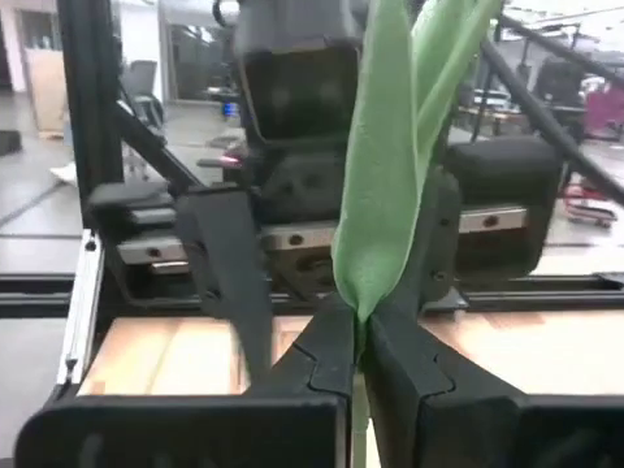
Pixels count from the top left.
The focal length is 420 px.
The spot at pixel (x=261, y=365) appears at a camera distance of 12.4 cm.
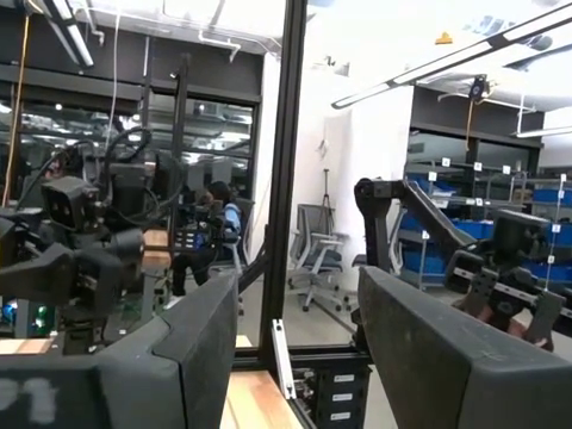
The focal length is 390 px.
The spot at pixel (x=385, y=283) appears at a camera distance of 9.4 cm.
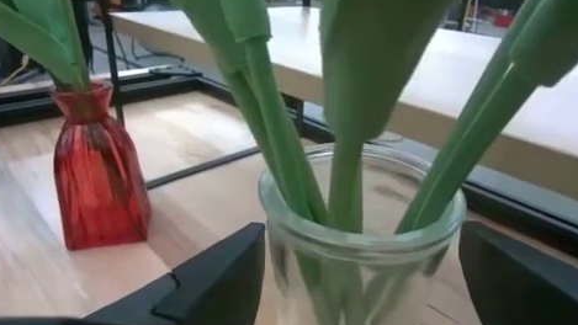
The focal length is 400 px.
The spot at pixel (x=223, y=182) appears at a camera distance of 38.2 cm.
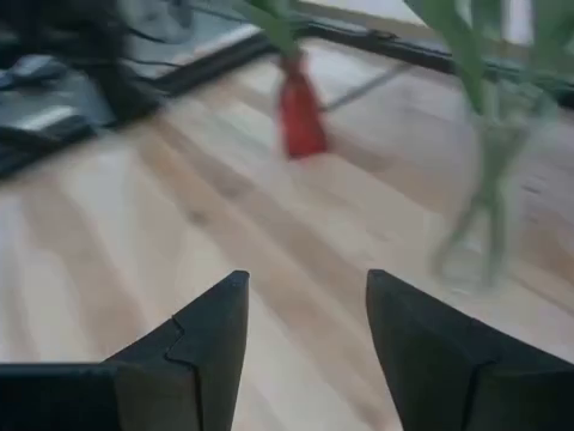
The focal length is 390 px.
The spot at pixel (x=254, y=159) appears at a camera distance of 46.8 cm.
